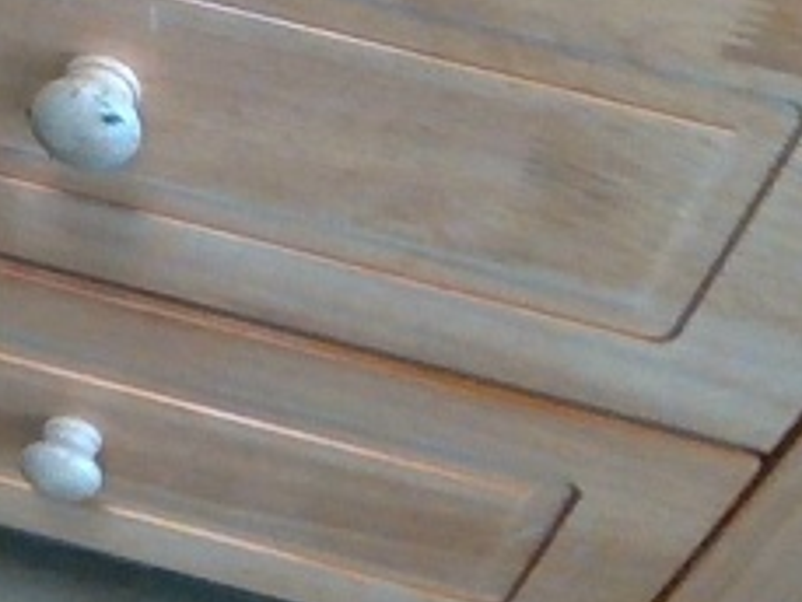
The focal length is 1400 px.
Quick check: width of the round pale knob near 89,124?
2.5 cm
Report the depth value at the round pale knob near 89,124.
31.0 cm
